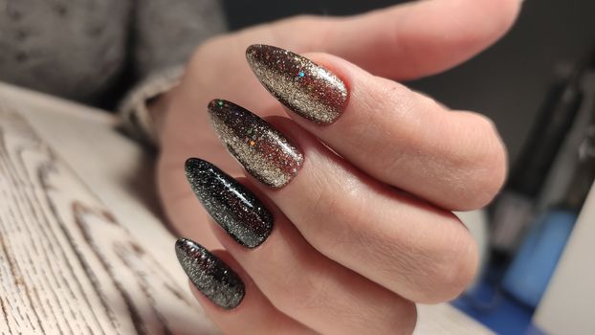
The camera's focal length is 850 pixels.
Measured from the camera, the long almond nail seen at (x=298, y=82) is 15.7 cm away.
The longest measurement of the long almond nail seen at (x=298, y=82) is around 2.1 cm.
